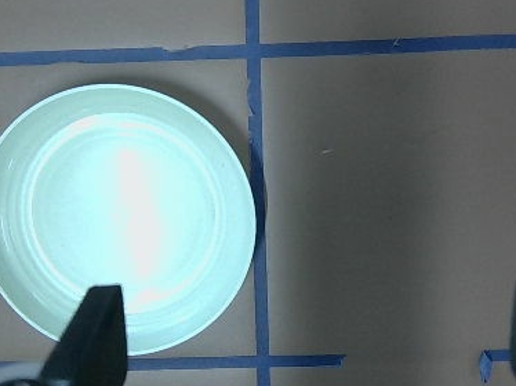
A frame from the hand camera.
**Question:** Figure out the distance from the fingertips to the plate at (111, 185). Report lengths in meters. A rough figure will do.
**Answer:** 0.33

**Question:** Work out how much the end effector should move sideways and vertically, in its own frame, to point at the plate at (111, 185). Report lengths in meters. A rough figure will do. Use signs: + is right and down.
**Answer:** (-0.13, 0.05)

